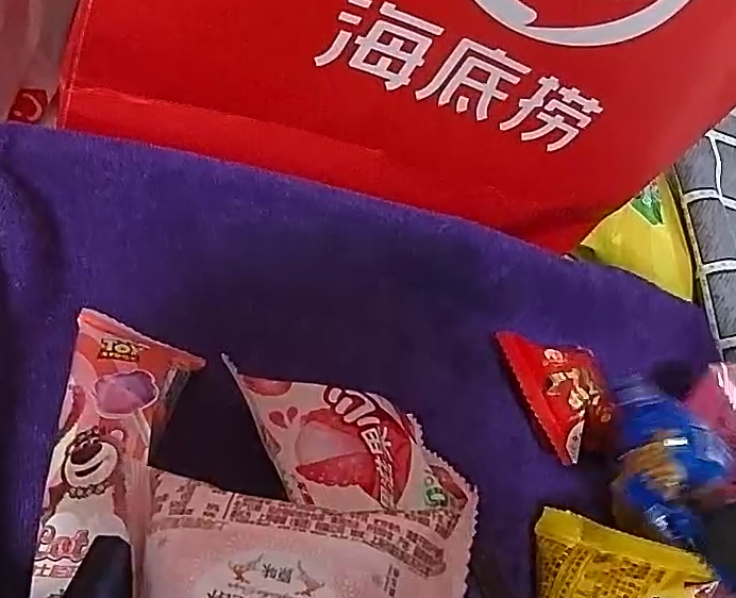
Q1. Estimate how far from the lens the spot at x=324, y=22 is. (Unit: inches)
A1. 6.6

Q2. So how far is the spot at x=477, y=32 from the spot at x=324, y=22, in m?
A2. 0.043

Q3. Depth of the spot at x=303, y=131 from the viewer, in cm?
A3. 20.1

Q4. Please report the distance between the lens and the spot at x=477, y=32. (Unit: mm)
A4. 176

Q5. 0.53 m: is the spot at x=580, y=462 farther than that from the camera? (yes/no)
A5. no

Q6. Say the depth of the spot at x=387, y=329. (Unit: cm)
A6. 23.3

